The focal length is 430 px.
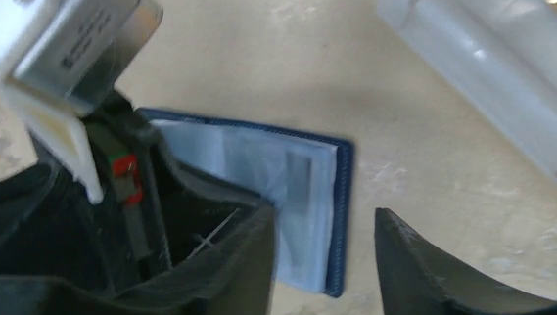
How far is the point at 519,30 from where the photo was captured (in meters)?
0.179

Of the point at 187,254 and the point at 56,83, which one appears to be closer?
the point at 56,83

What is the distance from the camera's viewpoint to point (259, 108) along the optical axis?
26.7 centimetres

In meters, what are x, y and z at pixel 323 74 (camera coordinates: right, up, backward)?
(0.026, 0.047, -0.239)

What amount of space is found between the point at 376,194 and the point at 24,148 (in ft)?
1.091

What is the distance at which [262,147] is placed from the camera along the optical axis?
10.28 inches

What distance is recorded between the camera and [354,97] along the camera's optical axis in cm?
23.2

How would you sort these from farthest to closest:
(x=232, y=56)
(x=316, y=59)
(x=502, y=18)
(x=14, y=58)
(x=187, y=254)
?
(x=232, y=56), (x=316, y=59), (x=187, y=254), (x=502, y=18), (x=14, y=58)

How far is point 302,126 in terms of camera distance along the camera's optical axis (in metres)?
0.254

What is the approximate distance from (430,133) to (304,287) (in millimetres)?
130

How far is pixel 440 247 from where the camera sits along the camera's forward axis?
8.99 inches

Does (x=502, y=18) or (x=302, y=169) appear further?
(x=302, y=169)

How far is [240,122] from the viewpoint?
27.7cm

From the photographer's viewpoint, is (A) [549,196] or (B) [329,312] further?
(B) [329,312]

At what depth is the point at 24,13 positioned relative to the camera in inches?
4.63

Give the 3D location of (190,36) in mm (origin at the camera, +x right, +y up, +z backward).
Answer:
(-56, 78, -281)

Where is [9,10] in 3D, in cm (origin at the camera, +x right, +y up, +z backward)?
(-7.1, 4.0, -12.1)

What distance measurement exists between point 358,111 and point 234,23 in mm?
94

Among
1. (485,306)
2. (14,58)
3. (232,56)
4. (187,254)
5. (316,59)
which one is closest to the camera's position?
(485,306)

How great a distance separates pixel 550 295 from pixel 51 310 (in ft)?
0.781

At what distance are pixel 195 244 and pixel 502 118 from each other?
0.153 meters

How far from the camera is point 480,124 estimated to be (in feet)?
0.659

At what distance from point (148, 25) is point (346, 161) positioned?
5.51 inches
